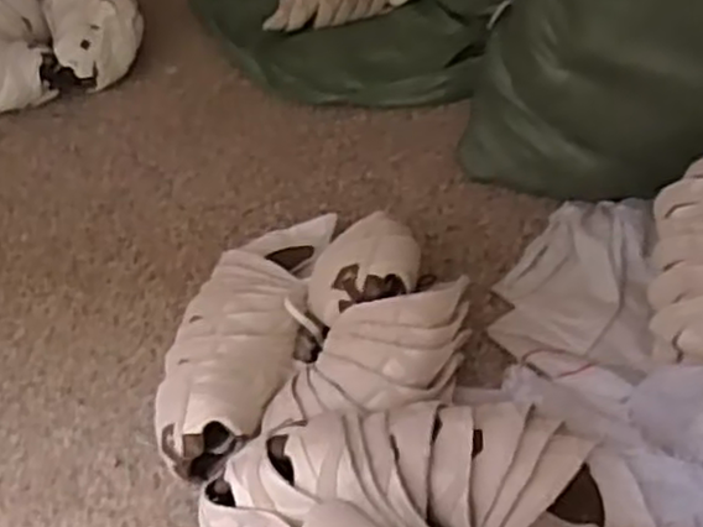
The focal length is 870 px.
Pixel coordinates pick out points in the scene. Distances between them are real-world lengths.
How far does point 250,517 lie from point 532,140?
0.753 metres

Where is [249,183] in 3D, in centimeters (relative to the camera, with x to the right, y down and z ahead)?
(-17.0, -13.2, 144.9)

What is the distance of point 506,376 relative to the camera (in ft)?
3.518

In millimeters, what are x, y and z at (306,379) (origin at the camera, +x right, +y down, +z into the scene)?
(-53, 135, 1005)

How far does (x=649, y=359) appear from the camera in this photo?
1096 millimetres

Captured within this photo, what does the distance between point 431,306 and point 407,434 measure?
204mm

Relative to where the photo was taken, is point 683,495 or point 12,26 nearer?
point 683,495

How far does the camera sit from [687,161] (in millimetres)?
1174

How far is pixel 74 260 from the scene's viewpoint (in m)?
1.307

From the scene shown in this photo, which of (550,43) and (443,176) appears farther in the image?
(443,176)

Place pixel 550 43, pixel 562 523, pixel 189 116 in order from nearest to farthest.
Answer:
pixel 562 523 < pixel 550 43 < pixel 189 116

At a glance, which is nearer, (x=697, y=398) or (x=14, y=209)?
(x=697, y=398)

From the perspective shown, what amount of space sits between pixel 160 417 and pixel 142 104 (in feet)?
2.613

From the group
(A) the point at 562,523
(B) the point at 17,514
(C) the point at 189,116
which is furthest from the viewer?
(C) the point at 189,116

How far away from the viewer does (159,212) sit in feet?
4.574

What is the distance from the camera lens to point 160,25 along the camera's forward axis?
5.923ft

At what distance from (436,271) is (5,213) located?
2.334ft

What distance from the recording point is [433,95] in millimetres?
1581

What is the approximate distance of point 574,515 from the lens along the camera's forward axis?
0.907 meters

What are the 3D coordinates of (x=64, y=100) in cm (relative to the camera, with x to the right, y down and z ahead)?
(-53.7, -30.4, 162.6)

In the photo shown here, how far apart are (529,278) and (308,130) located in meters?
0.512

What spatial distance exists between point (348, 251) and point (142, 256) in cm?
40.1

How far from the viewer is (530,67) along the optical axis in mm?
1185
